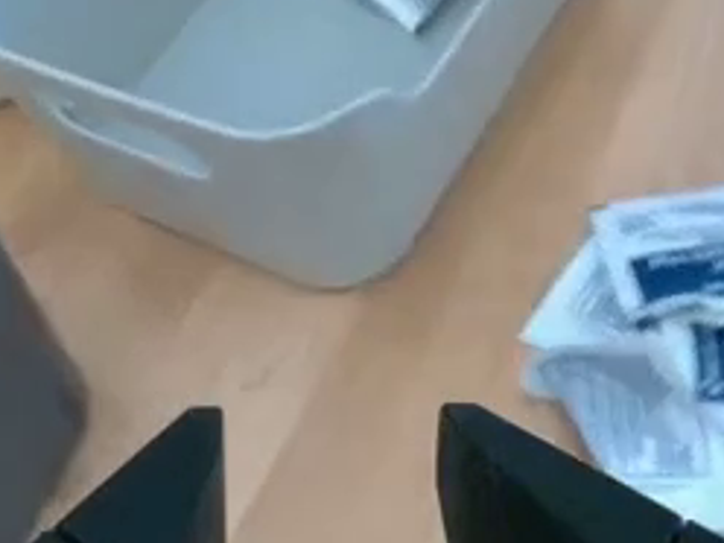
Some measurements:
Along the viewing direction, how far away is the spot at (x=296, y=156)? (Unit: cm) 21 centimeters
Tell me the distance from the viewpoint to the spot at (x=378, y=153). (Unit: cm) 23 centimeters
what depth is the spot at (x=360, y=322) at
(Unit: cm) 27 centimeters
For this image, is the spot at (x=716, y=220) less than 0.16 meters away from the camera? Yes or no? no
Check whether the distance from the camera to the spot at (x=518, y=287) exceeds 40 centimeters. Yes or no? no
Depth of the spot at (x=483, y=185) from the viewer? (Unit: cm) 29 centimeters
